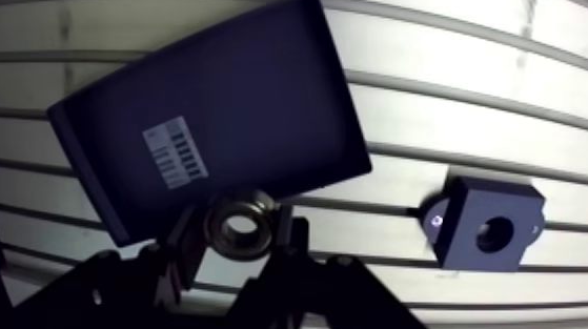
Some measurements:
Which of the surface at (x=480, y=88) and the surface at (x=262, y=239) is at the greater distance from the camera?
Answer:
The surface at (x=480, y=88)
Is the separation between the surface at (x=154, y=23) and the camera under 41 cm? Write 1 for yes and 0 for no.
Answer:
1
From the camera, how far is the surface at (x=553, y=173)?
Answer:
About 30 cm
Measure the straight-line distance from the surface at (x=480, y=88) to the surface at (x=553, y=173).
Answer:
About 11 cm
